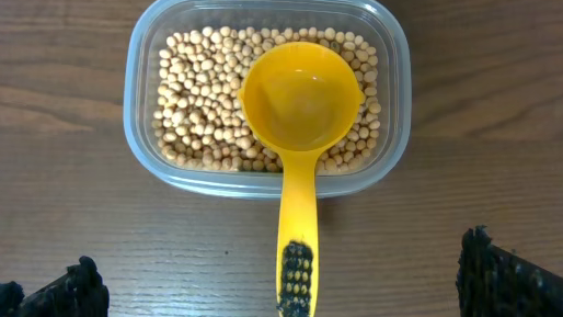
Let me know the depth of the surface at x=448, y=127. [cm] That's 27.7 centimeters.
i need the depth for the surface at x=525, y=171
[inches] The surface at x=525, y=171 sits about 10.9 inches away.
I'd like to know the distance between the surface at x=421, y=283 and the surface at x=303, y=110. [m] About 0.158 meters, straight-line.
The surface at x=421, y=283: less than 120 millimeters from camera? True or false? false
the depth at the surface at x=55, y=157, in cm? 26.1 centimeters, roughly.
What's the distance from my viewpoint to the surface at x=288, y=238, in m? Approximately 0.185 meters.
